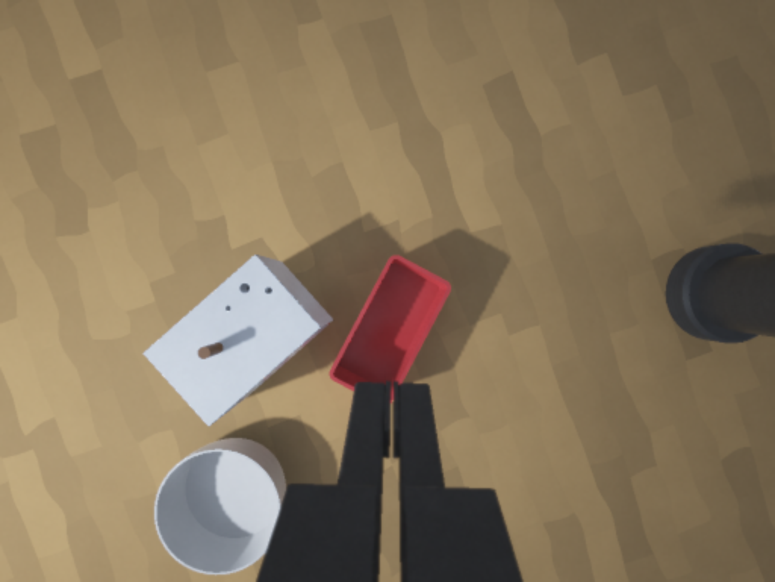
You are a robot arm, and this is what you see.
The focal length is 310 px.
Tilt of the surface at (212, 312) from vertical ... 90°
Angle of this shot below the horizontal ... 89°
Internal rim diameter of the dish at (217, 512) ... 10 centimetres
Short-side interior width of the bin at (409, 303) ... 5 centimetres
